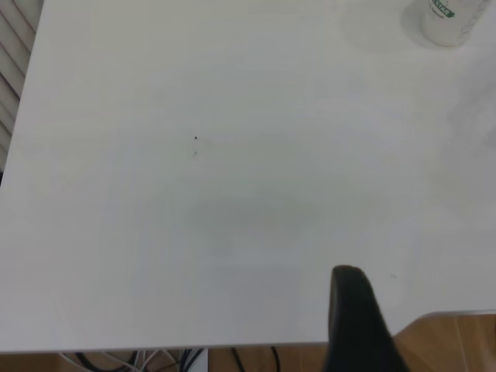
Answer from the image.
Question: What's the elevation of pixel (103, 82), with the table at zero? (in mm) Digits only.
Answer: 0

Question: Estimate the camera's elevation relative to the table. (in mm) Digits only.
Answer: 478

